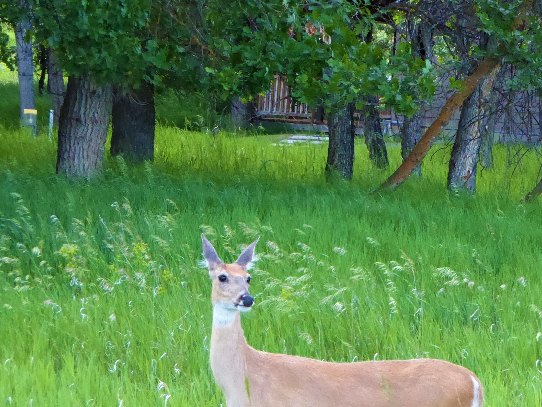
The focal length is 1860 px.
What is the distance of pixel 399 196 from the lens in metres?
25.3

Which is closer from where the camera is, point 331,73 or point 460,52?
point 331,73

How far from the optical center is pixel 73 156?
27030 millimetres

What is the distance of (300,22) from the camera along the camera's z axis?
2176 cm

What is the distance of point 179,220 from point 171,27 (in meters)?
4.40

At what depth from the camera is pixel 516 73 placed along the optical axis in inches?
1104

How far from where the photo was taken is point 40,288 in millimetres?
15217

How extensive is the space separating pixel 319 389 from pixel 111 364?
4510 mm

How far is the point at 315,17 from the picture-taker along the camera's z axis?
2119cm

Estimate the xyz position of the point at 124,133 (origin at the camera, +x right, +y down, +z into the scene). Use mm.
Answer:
(-2552, -1210, 32466)

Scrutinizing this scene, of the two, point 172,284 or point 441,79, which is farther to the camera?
point 441,79

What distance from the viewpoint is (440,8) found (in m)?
28.9

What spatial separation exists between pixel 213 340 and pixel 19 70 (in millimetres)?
42772

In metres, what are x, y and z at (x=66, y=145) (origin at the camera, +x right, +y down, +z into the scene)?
(-2.98, -0.85, 27.14)

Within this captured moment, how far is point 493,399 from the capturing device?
1047cm

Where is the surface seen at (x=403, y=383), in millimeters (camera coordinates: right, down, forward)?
(577, 783, 8065)

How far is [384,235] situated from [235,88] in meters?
3.41

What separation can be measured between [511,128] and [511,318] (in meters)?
14.7

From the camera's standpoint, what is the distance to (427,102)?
25.4 metres

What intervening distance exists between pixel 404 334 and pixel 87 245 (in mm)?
4437

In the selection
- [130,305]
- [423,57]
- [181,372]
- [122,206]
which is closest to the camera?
[181,372]

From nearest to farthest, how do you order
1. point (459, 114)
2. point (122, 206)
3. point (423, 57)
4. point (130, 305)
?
point (130, 305), point (122, 206), point (423, 57), point (459, 114)

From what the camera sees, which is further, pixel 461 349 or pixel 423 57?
pixel 423 57
